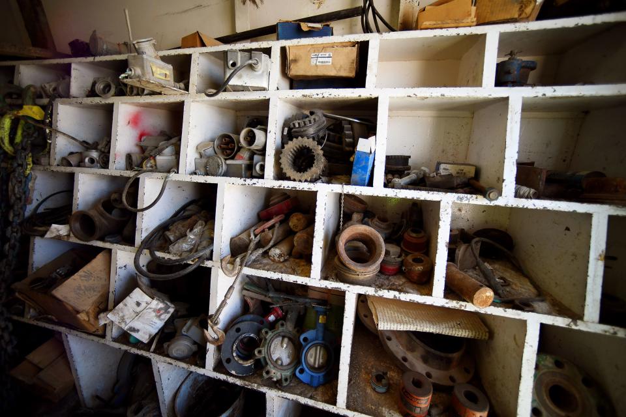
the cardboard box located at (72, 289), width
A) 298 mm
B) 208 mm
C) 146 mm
A
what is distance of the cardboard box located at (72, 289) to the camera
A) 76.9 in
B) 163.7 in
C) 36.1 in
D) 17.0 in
C
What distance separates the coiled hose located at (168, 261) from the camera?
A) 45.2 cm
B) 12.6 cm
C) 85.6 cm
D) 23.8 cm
C
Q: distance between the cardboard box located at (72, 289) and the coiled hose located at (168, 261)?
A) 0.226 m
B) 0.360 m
B
